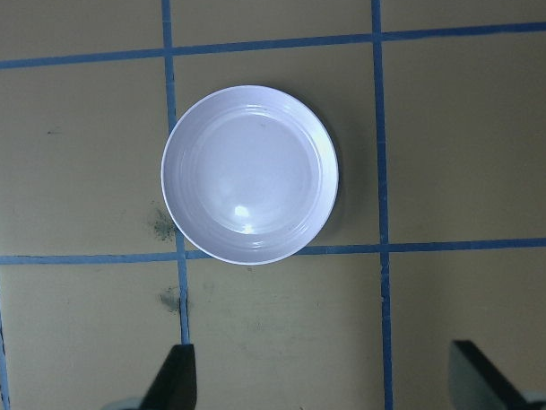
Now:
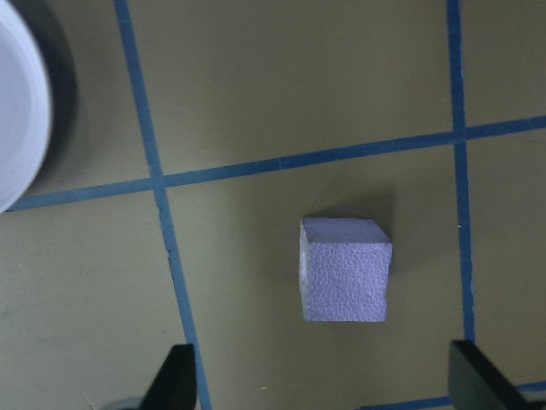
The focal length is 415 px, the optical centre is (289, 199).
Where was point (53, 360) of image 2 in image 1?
[280, 368]
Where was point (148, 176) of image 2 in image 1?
[378, 242]
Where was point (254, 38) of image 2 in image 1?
[465, 161]
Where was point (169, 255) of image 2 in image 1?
[382, 300]
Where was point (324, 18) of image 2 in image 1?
[514, 154]
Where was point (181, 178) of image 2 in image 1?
[400, 247]
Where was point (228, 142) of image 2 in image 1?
[437, 226]
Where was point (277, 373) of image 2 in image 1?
[446, 403]
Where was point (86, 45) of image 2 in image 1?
[354, 154]
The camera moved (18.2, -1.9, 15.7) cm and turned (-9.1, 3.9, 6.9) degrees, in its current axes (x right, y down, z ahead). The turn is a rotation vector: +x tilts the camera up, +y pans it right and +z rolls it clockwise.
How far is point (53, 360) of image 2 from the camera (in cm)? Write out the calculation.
Match in image 1: (280, 368)
Lens distortion: small
With the camera's turn undone = (280, 368) rotated by (9.1, -3.9, -6.9) degrees = (268, 297)
Shift in x = 268 - 53 = 215 px
Pixels from centre = 268 - 289 = -21 px
Depth = (focal length * move right - pixels from centre * move ahead) / shift = (415 * 18.2 - (-21) * 15.7) / 215 = (7553 - (-329.7)) / 215 = 7882.7 / 215 = 36.7 cm
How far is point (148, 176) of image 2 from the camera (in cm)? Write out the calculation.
Match in image 1: (378, 242)
Lens distortion: small
With the camera's turn undone = (378, 242) rotated by (9.1, -3.9, -6.9) degrees = (349, 167)
Shift in x = 349 - 148 = 201 px
Pixels from centre = 349 - 289 = 60 px
Depth = (focal length * move right - pixels from centre * move ahead) / shift = (415 * 18.2 - 60 * 15.7) / 201 = (7553 - 942) / 201 = 6611 / 201 = 32.9 cm
